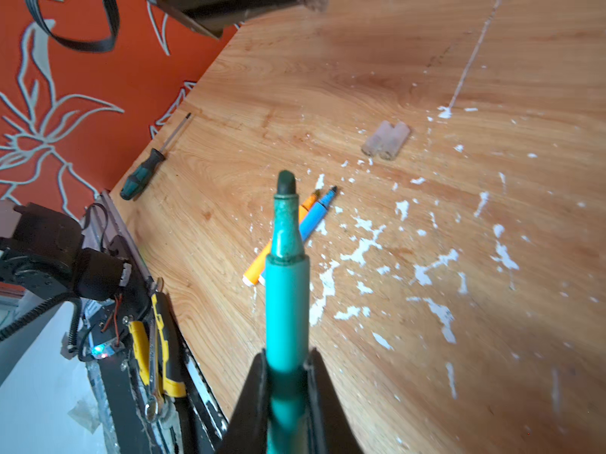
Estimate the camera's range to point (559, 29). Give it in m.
It's roughly 0.246 m from the lens.
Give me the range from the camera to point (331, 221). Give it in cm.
About 26.8 cm from the camera.
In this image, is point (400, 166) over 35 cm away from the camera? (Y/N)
N
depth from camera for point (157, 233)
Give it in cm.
40.2 cm, roughly.
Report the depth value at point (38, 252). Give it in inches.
10.6 in from the camera.
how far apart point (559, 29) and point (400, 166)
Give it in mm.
About 181 mm apart.
